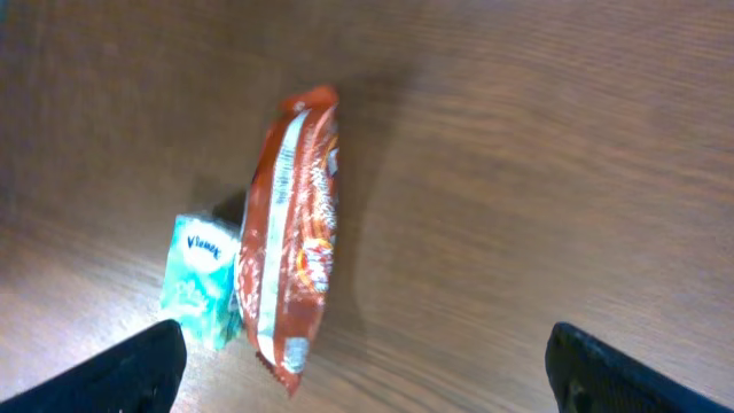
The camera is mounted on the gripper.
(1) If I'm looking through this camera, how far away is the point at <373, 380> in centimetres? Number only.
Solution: 23.0
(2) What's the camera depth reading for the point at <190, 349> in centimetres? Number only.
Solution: 27.2
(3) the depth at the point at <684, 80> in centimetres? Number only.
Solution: 17.6
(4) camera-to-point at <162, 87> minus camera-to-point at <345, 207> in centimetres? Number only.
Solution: 3.8
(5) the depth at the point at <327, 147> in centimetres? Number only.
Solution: 20.0
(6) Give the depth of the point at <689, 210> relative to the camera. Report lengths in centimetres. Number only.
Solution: 17.8
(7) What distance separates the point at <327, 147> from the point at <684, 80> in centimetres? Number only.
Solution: 17.7
